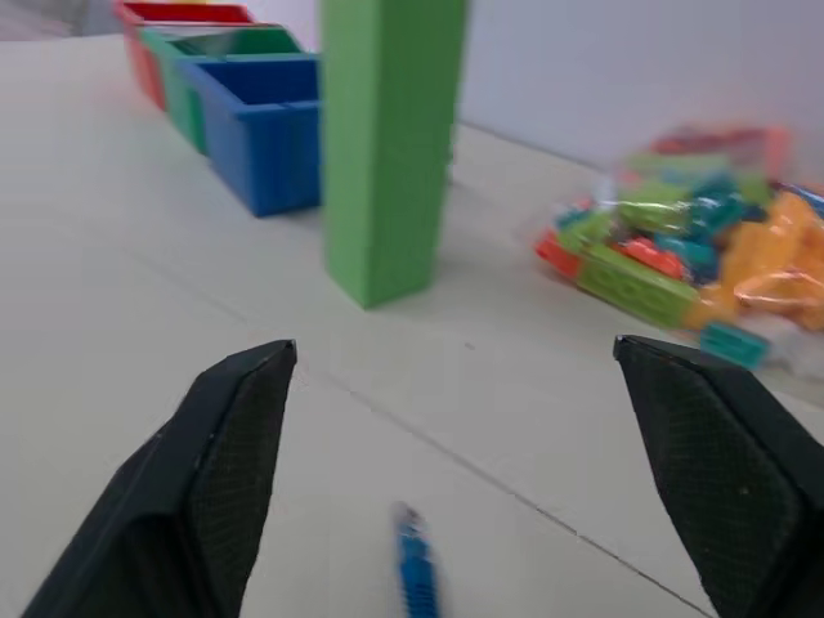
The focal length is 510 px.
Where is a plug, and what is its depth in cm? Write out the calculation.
Position in the image: (415, 576)
Endpoints: (398, 562), (433, 558)
Span in the image = sqrt((433 - 398)^2 + (562 - 558)^2) = 35 px
True span: about 1.3 cm
Depth = focal length * true span / span in the image = 510 * 1.3 / 35 = 18.9 cm
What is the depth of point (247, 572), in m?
0.07
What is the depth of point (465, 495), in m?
0.21
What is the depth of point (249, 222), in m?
0.38
